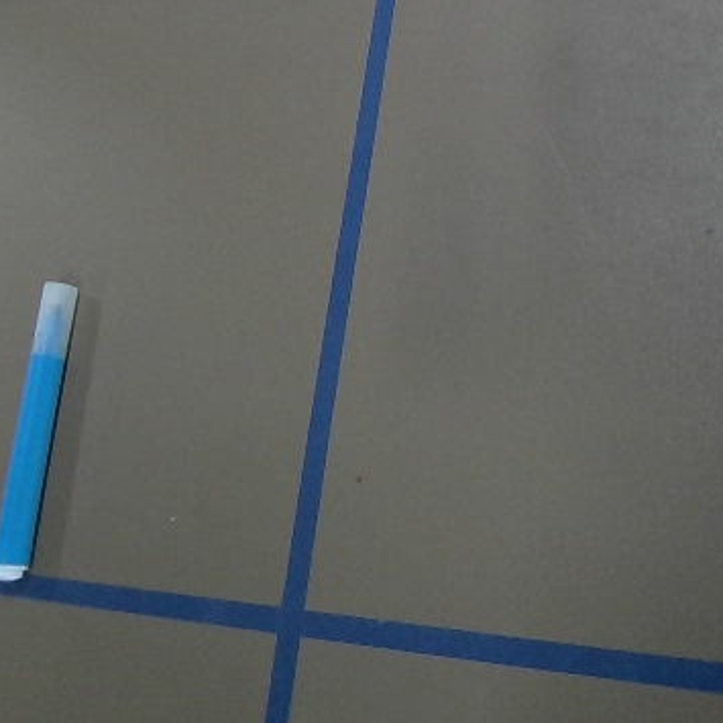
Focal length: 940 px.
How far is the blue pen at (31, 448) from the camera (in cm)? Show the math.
True size ≈ 13.4 cm
Opposite edges: (7, 581), (62, 283)
Size in pixels = √((62 - 7)² + (581 - 283)²) = 303 px
Distance from the camera = focal length × true size / size in pixels = 940 × 13.4 / 303 = 41.6 cm
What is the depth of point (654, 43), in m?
0.414
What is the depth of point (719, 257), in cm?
37.5
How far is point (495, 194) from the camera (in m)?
0.412
